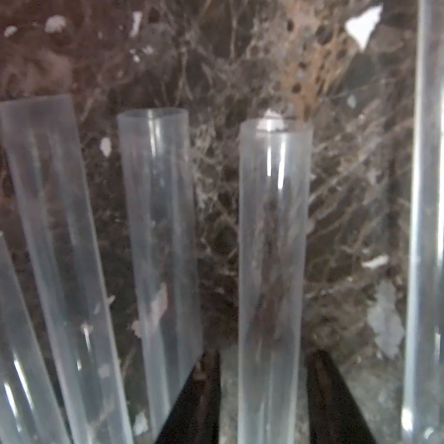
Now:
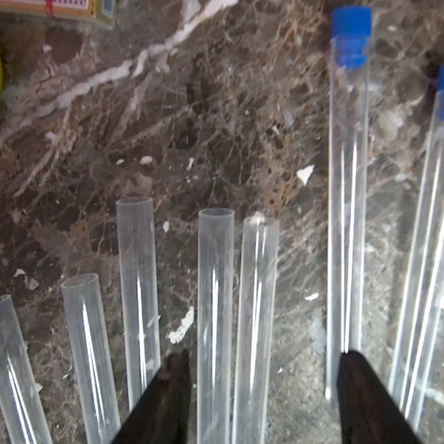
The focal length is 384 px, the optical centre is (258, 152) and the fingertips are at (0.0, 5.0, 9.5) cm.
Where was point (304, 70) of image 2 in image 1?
out of view
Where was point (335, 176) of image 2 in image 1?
[431, 25]
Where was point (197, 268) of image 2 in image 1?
[167, 217]
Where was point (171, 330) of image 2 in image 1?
[134, 318]
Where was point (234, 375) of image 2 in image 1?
[237, 386]
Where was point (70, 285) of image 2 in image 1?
out of view
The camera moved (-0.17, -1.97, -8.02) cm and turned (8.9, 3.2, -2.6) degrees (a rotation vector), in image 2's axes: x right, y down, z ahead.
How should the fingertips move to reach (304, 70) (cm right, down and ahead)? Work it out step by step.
Same point in image 1: out of view, so can't triangulate
Depth: about 16.2 cm
Right of the camera: about 1.9 cm
Down from the camera: about -3.2 cm
From the fingertips = (right, down, depth) - fingertips = (1.9, -3.2, 16.2) - (0.0, 5.0, 9.5) = (1.9, -8.2, 6.7) cm
If I closed now, would that point be between the fingertips? no
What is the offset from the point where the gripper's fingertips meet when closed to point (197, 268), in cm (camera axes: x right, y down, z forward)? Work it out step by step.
Same point in image 1: (167, 217)
Lens distortion: small
Corrected for the turn = (167, 217) rotated by (-8.9, -3.2, 2.6) degrees = (135, 277)
Parallax in x = 135 - 197 = -62 px
Pixels from centre = 135 - 258 = -123 px
Depth = (focal length * move right - pixels from centre * move ahead) / parallax = (384 * (-0.17) - (-123) * (-8.02)) / (-62) = (-65.28 - 986.46) / (-62) = -1051.74 / (-62) = 17.0 cm
Right of the camera: about -2.7 cm
Down from the camera: about 4.8 cm
From the fingertips = (right, down, depth) - fingertips = (-2.7, 4.8, 17.0) - (0.0, 5.0, 9.5) = (-2.7, -0.2, 7.5) cm
If I closed now, would that point be between the fingertips? no
